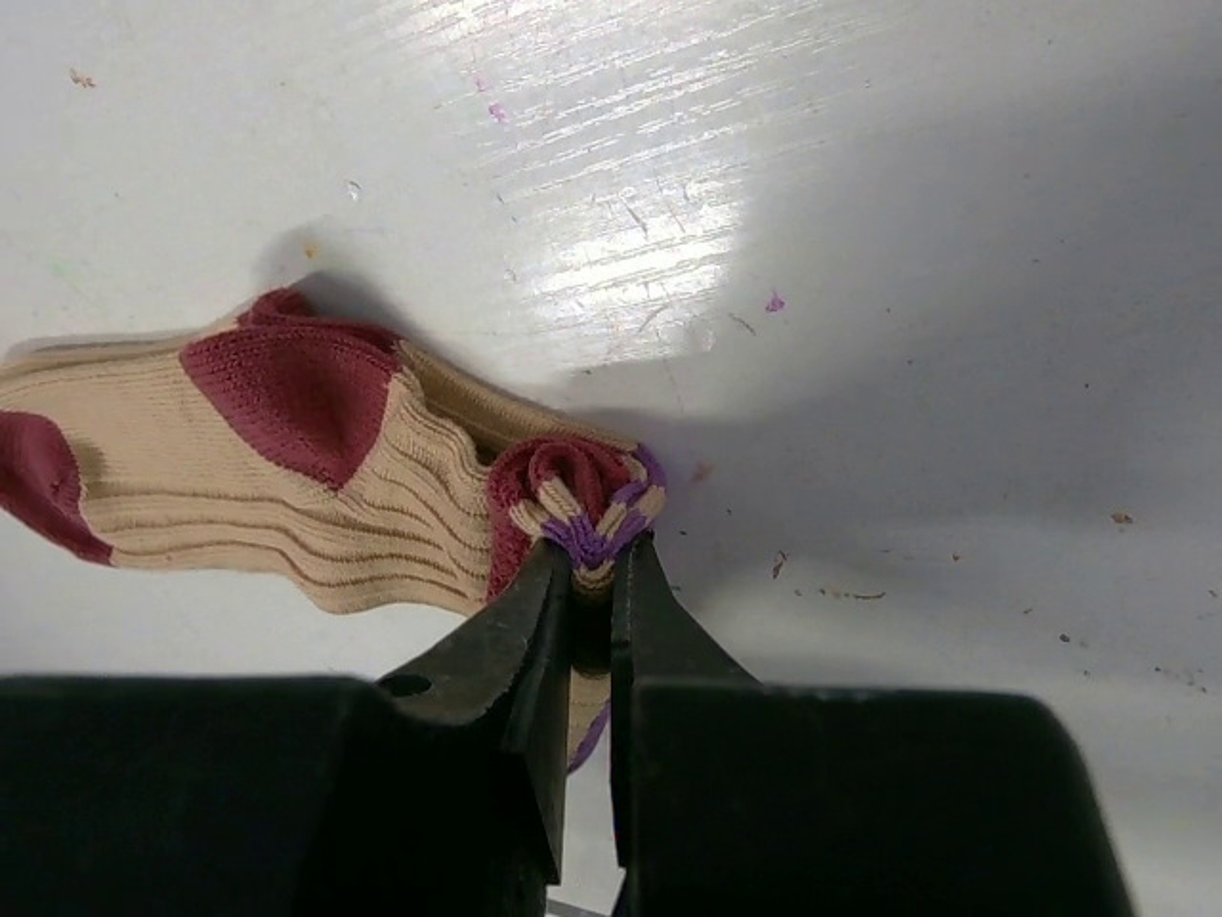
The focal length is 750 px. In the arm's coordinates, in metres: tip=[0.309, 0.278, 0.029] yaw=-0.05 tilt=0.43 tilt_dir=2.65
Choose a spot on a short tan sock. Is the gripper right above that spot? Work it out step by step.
Short tan sock: at (281, 440)
Spot straight below the gripper: (635, 490)
Offset right in the picture: about -0.079 m
Offset up in the picture: about 0.003 m
Picture right, in the arm's axes = (cos(yaw), sin(yaw)) = (cos(-0.05), sin(-0.05)) = (0.999, -0.050)
Picture up, in the arm's axes = (-sin(yaw), cos(yaw)) = (0.050, 0.999)
Move = offset right * picture right + offset up * picture up = -0.079 * (0.999, -0.050) + 0.003 * (0.050, 0.999) = (-0.079, 0.007) m
Target = tip + move = (0.309, 0.278) + (-0.079, 0.007) = (0.230, 0.285) m
Length of the move = sqrt((-0.079)^2 + 0.007^2) = 0.079 m
Lined up (within 0.02 m)? 0.079 >= 0.02, so no
